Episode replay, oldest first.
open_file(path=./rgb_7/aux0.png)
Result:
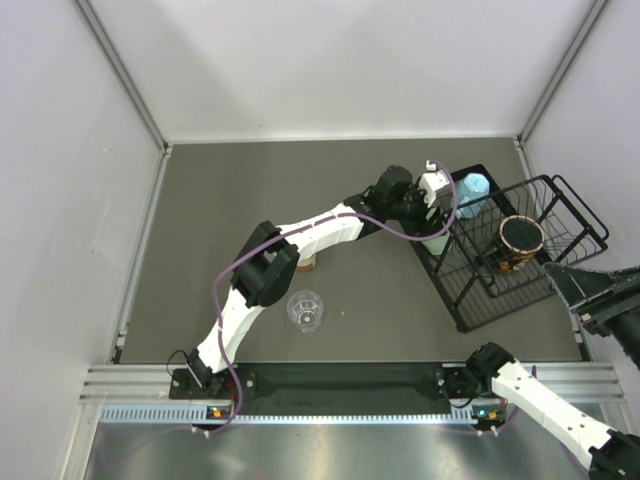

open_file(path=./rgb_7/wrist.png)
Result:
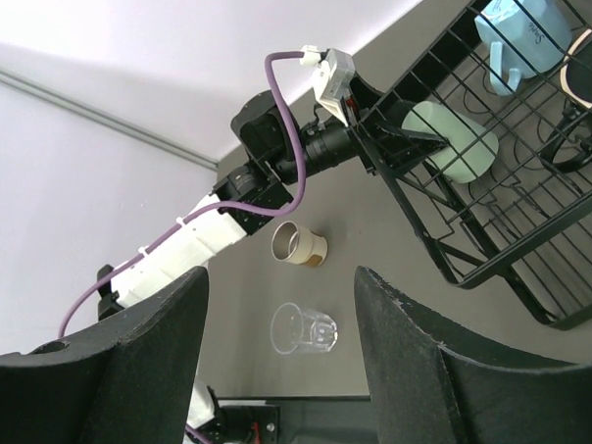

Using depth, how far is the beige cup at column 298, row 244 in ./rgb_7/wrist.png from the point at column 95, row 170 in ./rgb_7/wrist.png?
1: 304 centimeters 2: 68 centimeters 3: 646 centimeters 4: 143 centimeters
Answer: 2
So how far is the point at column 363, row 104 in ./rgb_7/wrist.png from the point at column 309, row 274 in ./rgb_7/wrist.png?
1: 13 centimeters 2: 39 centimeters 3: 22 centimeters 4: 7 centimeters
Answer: 2
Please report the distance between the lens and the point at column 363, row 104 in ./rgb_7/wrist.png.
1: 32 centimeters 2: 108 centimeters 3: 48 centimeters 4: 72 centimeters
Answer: 3
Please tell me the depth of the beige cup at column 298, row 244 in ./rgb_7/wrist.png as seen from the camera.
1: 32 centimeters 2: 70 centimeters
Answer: 2
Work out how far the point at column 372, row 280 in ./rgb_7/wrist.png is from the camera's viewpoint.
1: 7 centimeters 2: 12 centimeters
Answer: 2
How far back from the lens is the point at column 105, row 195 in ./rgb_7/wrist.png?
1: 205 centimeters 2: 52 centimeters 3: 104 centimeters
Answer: 3
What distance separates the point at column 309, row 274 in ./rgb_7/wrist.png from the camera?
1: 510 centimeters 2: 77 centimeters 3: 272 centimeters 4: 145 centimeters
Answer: 2
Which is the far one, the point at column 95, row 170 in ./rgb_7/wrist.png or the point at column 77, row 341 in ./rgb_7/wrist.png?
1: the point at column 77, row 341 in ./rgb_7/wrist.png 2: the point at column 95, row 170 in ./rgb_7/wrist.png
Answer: 2
